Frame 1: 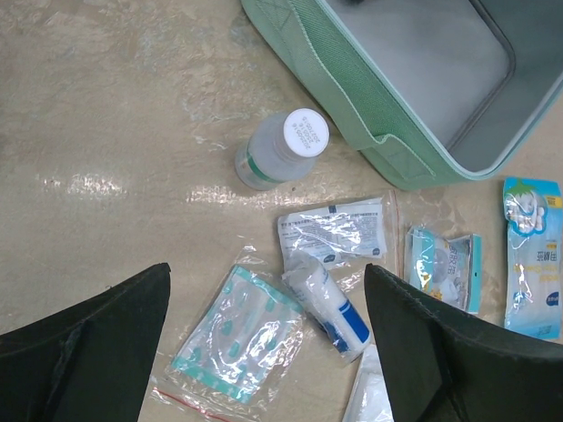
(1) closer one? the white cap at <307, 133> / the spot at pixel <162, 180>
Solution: the white cap at <307, 133>
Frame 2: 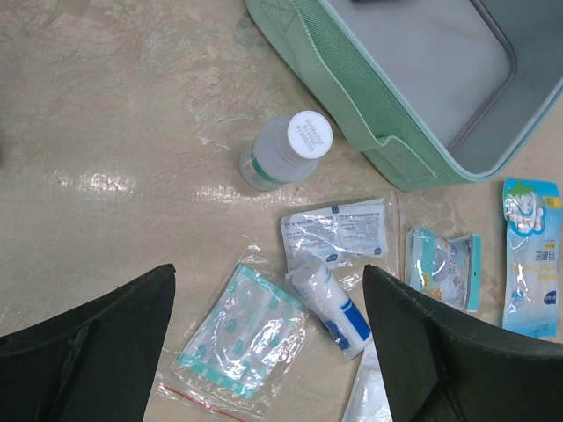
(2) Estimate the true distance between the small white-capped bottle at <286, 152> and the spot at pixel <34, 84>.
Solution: around 7.5 inches
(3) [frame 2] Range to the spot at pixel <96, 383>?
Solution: around 3.3 inches
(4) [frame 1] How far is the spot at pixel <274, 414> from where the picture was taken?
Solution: around 11.2 inches
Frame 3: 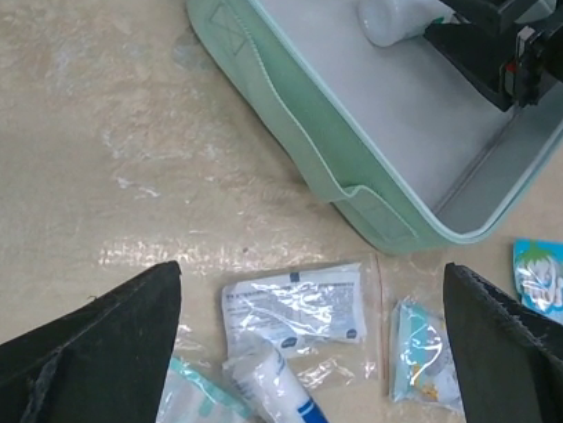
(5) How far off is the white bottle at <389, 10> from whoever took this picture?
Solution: around 15.1 inches
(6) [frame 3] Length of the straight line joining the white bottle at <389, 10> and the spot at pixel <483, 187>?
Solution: around 5.8 inches
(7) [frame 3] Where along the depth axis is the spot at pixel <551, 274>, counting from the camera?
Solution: around 17.4 inches
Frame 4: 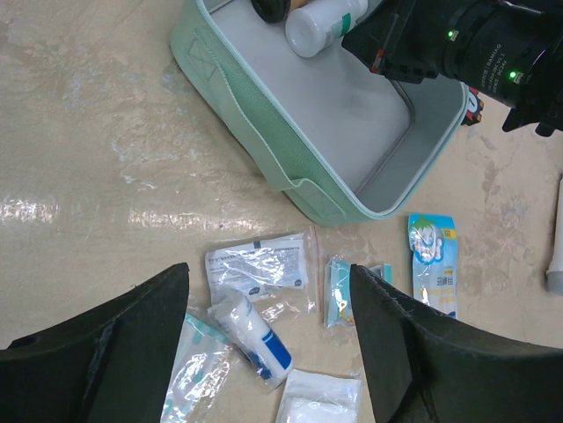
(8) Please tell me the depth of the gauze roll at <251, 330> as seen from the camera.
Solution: around 11.0 inches
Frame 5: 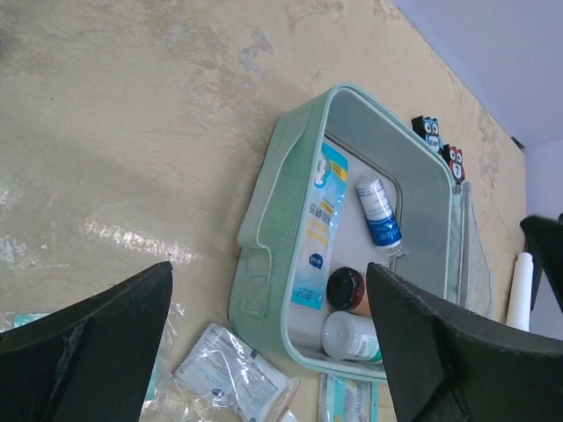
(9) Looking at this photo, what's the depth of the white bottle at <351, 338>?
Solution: around 12.8 inches
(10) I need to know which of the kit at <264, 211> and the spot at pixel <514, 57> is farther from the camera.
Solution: the spot at pixel <514, 57>
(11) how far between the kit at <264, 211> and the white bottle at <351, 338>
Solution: around 6.1 inches
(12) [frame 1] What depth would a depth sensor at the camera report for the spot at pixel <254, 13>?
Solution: around 11.1 inches
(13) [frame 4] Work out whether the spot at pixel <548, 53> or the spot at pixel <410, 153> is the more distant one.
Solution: the spot at pixel <410, 153>
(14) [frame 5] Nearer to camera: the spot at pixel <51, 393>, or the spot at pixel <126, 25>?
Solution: the spot at pixel <51, 393>
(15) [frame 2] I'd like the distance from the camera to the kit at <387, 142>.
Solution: around 10.0 inches
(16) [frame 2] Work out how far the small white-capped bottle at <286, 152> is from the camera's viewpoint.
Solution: around 7.9 inches
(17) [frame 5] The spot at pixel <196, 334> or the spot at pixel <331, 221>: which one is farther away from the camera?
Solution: the spot at pixel <331, 221>
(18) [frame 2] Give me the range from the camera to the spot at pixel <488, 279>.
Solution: around 14.3 inches
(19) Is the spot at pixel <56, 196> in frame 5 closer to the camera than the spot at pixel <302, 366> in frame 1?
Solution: yep
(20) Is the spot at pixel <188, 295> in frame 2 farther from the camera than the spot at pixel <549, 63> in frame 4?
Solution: yep
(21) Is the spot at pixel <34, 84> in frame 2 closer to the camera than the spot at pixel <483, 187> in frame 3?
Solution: yep
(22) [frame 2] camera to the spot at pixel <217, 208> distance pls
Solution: around 10.8 inches
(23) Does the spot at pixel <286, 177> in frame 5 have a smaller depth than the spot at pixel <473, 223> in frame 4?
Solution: yep
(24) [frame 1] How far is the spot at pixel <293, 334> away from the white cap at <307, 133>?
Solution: around 6.7 inches
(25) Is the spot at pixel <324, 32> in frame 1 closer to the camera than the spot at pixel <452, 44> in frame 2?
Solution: yep
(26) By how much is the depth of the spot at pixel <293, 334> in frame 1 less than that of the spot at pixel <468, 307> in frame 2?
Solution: 2.1 inches
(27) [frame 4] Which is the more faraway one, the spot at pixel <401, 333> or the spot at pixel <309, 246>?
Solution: the spot at pixel <309, 246>
